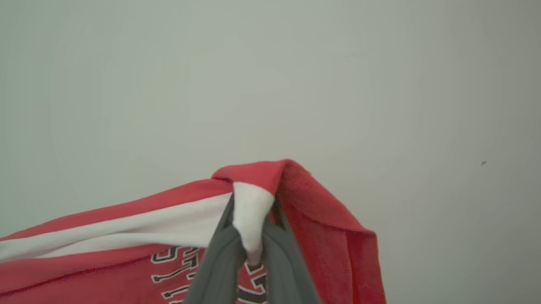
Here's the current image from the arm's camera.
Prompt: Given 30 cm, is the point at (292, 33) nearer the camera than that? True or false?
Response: False

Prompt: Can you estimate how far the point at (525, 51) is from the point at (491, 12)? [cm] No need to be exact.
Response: 7 cm

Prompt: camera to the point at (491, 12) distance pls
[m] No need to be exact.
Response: 0.34 m

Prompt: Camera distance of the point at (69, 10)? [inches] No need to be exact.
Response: 16 in

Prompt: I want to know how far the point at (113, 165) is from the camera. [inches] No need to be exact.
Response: 19 in

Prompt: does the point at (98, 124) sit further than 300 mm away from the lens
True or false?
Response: True

